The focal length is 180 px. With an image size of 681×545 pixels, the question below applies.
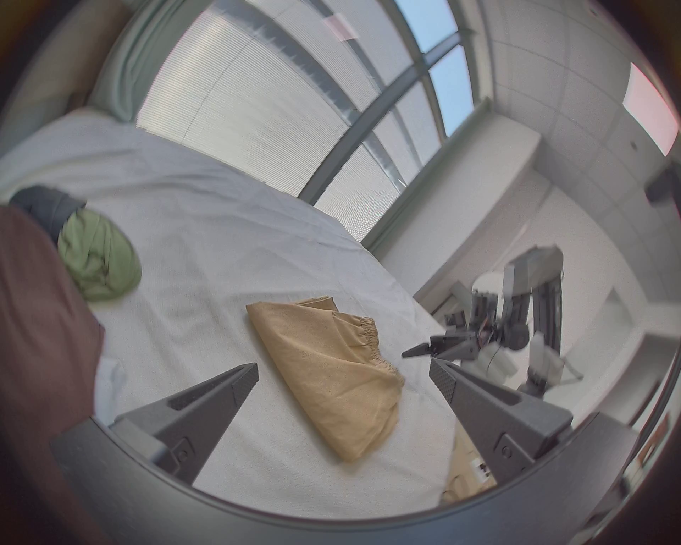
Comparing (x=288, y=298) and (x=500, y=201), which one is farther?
(x=500, y=201)

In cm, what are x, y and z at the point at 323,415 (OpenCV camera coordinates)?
(-1.9, 16.2, 17.6)

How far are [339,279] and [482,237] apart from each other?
8.431 feet

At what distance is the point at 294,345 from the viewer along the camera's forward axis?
0.747 feet

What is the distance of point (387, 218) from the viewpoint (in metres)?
2.03

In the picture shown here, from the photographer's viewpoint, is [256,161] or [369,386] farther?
[256,161]

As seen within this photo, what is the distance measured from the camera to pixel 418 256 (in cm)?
199.6

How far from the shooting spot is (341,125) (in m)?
1.19

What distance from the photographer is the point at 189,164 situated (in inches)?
19.07

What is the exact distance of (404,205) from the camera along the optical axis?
1989 millimetres

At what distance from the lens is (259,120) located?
0.84 meters

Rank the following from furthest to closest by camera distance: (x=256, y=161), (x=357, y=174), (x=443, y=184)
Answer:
(x=443, y=184) → (x=357, y=174) → (x=256, y=161)

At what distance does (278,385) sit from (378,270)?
0.98 metres

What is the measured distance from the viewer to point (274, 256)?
442 millimetres

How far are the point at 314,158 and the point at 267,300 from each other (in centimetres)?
135.9

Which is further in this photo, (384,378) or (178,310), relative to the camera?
(384,378)

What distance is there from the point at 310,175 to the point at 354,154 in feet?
1.33

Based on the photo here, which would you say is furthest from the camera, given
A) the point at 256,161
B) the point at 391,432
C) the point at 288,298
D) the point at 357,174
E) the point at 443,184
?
the point at 443,184

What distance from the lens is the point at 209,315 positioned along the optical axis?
8.31 inches

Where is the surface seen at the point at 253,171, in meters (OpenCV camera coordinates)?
(-0.583, -0.679, 1.064)

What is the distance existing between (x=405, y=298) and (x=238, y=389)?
1.04 meters

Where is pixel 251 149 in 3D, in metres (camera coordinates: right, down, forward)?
(-0.556, -0.771, 0.946)

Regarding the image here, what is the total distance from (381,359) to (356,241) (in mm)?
1176
